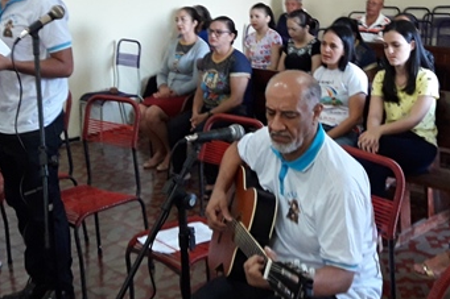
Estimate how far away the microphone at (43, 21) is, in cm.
246.0
